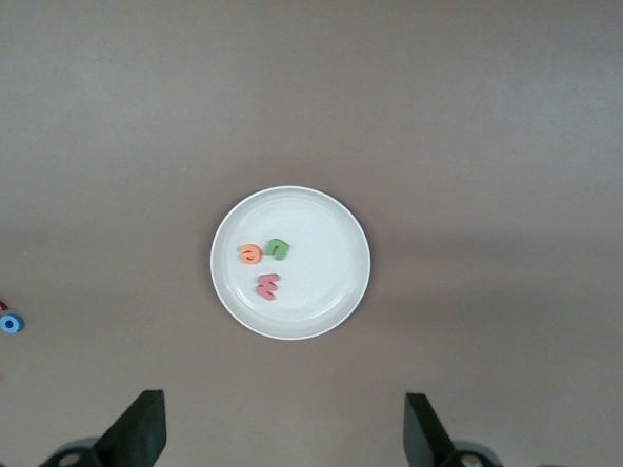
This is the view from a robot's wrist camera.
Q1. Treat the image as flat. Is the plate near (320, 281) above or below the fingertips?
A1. above

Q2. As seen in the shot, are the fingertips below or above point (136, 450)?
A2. above

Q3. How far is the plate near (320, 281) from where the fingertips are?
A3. 36.9 centimetres

